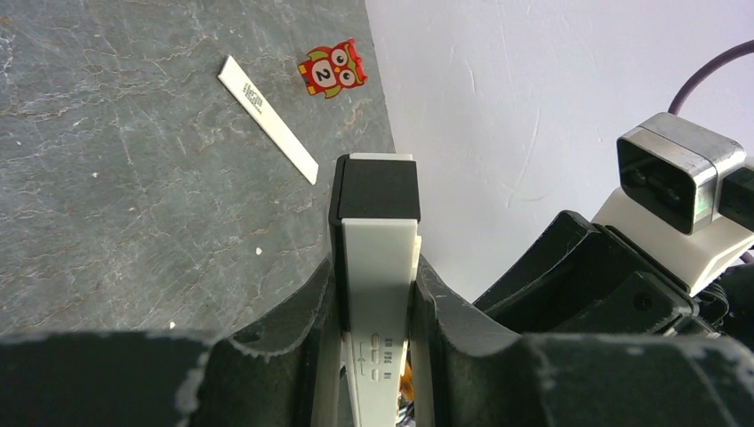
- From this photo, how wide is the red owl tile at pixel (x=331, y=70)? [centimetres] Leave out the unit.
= 6.9
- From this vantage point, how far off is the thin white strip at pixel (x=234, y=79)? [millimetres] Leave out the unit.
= 318
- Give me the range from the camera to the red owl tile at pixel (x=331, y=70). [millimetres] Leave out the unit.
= 431
